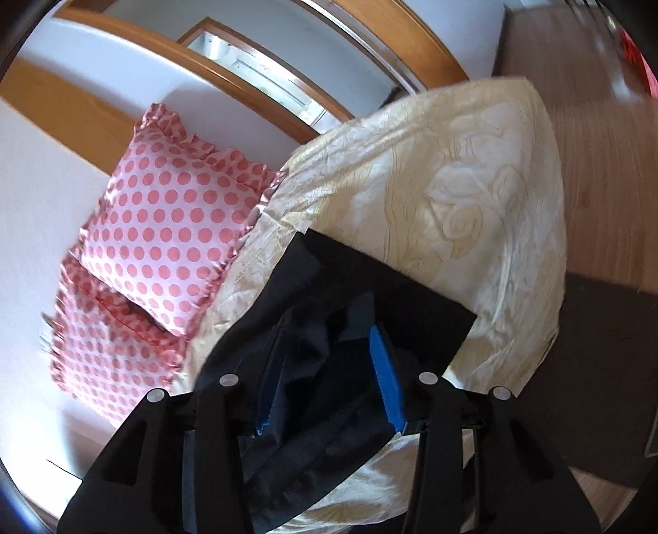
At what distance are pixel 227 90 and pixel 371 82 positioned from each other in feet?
7.665

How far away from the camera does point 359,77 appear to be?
2103 millimetres

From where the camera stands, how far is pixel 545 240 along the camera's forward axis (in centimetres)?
10.3

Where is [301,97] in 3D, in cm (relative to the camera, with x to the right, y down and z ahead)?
(-31.6, -199.3, 250.6)

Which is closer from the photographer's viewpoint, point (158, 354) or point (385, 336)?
point (385, 336)

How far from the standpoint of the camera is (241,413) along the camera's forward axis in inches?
2.56

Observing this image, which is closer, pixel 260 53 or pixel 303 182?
pixel 303 182

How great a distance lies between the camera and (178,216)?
42.9cm

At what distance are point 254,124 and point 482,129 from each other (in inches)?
25.26

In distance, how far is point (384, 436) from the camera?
0.098m

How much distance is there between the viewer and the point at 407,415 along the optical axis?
64 millimetres

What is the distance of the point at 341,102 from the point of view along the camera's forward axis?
2106 millimetres

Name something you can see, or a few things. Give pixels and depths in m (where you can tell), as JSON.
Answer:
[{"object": "cream bedspread", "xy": [473, 185], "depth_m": 0.124}, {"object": "pants", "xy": [370, 288]}]

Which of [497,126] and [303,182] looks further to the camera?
[303,182]

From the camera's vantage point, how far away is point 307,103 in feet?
8.370

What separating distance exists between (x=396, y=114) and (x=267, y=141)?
1.659ft

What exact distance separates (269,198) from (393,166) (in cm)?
32.3

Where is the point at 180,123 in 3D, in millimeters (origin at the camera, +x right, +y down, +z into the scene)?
(-370, -360, 482)
